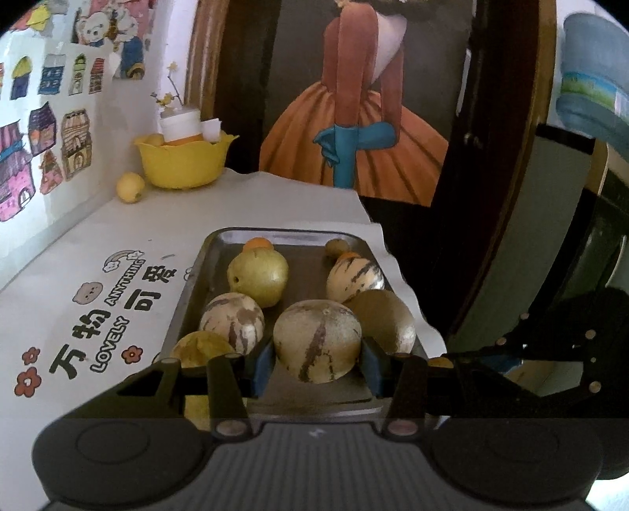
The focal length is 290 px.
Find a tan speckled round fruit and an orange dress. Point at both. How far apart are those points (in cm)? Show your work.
Tan speckled round fruit: at (315, 334), depth: about 14.2 cm
Orange dress: at (403, 173), depth: about 88.6 cm
Difference across the image: about 45.2 cm
Depth difference = 88.6 - 14.2 = 74.4 cm
Straight-line distance = sqrt(difference across the image^2 + depth difference^2) = sqrt(45.2^2 + 74.4^2) = 87.1 cm
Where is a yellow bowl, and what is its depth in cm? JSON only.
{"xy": [193, 164], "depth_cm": 46.5}
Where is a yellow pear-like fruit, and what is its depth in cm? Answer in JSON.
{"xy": [129, 187], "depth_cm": 41.4}
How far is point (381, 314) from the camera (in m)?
0.210
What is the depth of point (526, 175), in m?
0.627
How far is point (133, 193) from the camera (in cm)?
42.0
